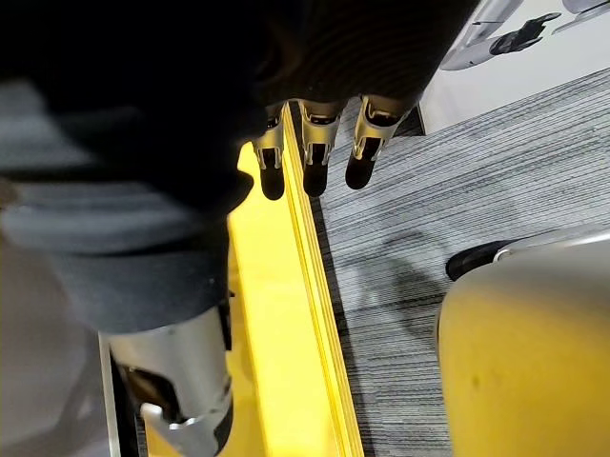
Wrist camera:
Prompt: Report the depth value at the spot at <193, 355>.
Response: I'd estimate 69 millimeters.

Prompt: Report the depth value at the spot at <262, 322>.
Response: I'd estimate 494 millimeters.

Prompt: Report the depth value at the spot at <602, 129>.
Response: I'd estimate 437 millimeters.

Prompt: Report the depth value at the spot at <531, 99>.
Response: I'd estimate 488 millimeters.

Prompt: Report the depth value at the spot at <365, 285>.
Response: I'd estimate 633 millimeters.

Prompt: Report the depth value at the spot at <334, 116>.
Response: I'd estimate 125 millimeters.

